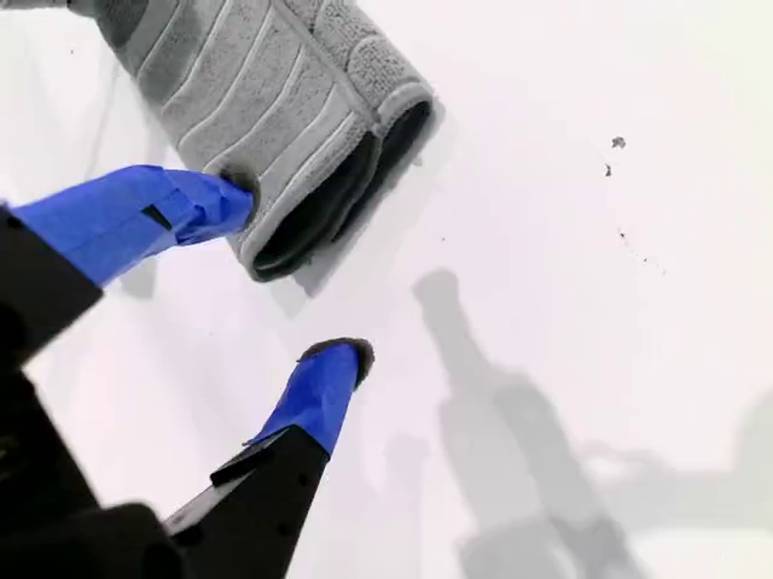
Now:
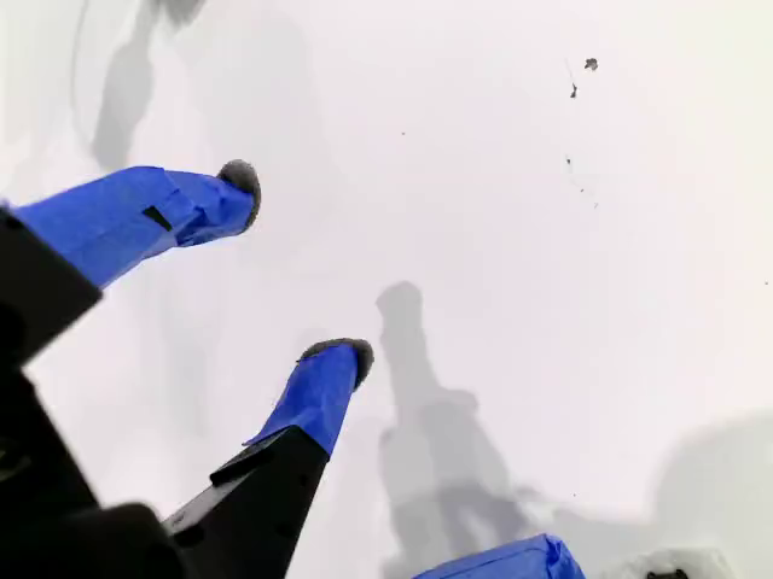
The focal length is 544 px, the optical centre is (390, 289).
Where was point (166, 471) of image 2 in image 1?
out of view
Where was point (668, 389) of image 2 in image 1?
[757, 411]
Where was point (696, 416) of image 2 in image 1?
out of view
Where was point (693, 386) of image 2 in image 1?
out of view
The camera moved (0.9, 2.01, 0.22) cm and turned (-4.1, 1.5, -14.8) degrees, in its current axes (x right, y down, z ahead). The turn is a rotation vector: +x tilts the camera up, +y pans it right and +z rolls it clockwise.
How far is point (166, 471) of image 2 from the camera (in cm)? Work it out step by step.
Match in image 1: out of view, so can't triangulate
Estimated depth ≈ 28.7 cm
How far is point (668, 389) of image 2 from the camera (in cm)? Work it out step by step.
Match in image 1: (757, 411)
Lens distortion: small
Corrected for the turn = (757, 411) rotated by (4.1, -1.5, 14.8) degrees = (694, 454)
Shift in y = 454 − 389 = 65 px
Pixels from centre = 454 − 289 = 165 px
Depth = (focal length × move down − pixels from centre × move ahead) / shift = (544 × 2.01 − 165 × 0.22) / 65 = (1093.44 − 36.3) / 65 = 1057.14 / 65 = 16.3 cm
